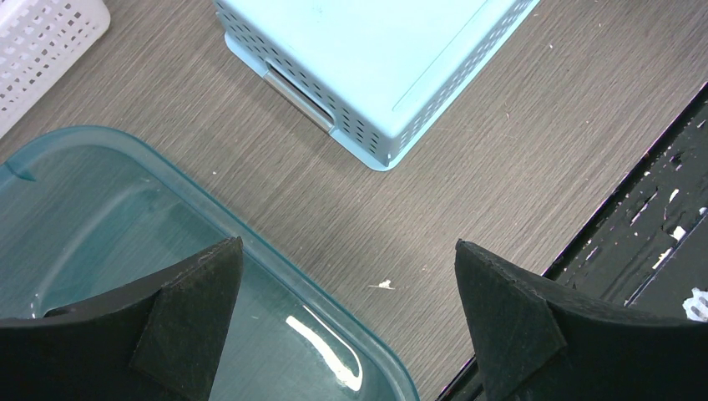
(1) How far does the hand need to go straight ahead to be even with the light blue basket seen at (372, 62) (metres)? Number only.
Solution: 0.155
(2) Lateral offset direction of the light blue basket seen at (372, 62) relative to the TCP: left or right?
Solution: right
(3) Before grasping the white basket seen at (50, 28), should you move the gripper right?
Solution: No.
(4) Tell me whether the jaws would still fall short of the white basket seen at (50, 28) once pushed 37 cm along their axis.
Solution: No.
